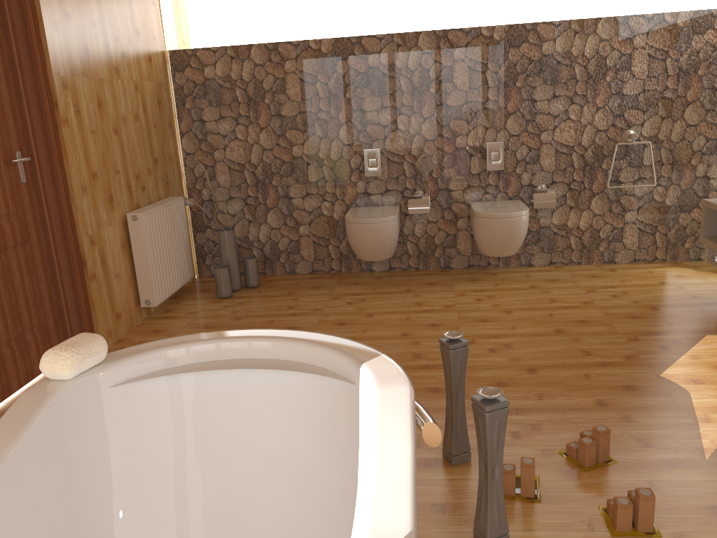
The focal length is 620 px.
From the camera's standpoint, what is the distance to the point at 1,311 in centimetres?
291

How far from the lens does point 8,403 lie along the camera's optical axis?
2922 millimetres

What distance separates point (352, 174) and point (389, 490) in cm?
369

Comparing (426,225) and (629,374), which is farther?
(426,225)

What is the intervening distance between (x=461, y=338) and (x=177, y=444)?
100cm

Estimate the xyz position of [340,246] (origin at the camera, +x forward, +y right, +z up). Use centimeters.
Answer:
(474, -14, 17)

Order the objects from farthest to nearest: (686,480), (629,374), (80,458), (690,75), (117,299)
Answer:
(690,75), (117,299), (629,374), (686,480), (80,458)

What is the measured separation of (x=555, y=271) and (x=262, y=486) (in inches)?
132

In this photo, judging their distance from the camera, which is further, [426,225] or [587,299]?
[426,225]

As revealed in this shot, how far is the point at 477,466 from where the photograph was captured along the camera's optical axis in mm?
2189

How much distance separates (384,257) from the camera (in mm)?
4375

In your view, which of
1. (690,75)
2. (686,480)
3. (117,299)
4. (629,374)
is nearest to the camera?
(686,480)

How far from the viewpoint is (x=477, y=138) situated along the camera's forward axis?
4.43 metres

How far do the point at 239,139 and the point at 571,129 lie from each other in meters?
2.38

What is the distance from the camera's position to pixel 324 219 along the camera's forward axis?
4.69 meters

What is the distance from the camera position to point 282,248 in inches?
188

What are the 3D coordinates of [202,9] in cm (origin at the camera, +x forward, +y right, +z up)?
(438, -111, 183)

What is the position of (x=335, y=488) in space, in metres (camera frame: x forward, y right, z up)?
(1.52, -0.06, -0.54)

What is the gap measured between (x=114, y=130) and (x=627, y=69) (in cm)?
336

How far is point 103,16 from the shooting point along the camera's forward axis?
11.9ft

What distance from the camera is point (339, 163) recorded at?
457cm

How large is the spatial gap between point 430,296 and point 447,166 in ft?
3.36

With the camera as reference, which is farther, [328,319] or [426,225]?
[426,225]
